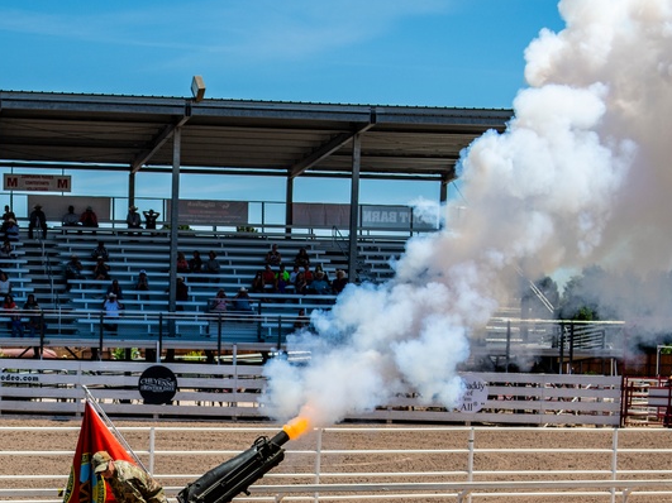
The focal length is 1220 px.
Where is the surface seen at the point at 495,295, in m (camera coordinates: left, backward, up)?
(-1.83, -14.02, -0.50)

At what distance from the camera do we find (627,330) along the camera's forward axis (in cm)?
3020

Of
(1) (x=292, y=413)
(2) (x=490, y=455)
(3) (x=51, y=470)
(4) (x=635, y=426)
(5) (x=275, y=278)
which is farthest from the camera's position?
(5) (x=275, y=278)

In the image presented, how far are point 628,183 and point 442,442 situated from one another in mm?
11420

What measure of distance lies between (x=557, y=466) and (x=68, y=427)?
8.92 metres

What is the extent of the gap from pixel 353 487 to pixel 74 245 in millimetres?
25084

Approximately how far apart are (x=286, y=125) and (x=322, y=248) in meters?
5.64

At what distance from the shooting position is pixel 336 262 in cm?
3745

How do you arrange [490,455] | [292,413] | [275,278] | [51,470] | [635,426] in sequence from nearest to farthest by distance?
[292,413], [51,470], [490,455], [635,426], [275,278]

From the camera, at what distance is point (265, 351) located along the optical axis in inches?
1187

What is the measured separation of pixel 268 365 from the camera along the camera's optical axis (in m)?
14.0

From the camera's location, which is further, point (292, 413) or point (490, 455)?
point (490, 455)

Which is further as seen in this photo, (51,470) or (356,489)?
(51,470)

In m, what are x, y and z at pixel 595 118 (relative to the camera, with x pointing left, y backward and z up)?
(-2.95, -13.98, 1.51)

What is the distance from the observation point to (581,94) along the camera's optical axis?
46.3ft

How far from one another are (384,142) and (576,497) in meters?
19.0

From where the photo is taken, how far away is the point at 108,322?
31.2m

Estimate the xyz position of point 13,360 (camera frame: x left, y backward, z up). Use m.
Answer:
(7.40, -27.92, -2.51)

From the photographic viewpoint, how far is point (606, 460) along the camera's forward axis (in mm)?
21495

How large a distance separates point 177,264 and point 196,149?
410 centimetres

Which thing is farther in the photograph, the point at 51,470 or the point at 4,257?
the point at 4,257

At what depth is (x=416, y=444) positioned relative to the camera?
2368 centimetres

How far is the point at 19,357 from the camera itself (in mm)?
31167
